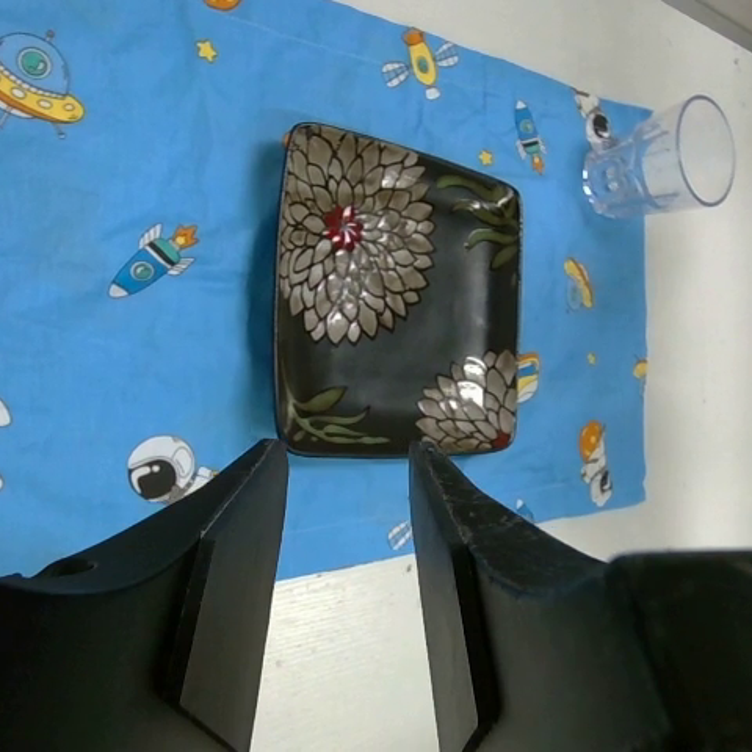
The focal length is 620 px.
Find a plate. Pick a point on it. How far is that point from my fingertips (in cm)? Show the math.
Where the fingertips would meet: pixel (343, 451), depth ≈ 14.9 cm
Plate: pixel (400, 242), depth ≈ 40.1 cm
Forward = object depth − fingertip depth = 40.1 − 14.9 = 25.2 cm
Right of the fingertips ≈ 2.7 cm
Down from the fingertips ≈ -10.9 cm
Distance = √(forward² + right² + down²) = √(25.2² + 2.7² + (-10.9)²) = 27.6 cm
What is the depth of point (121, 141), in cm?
31.2
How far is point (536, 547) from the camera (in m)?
0.080
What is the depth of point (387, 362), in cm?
39.7
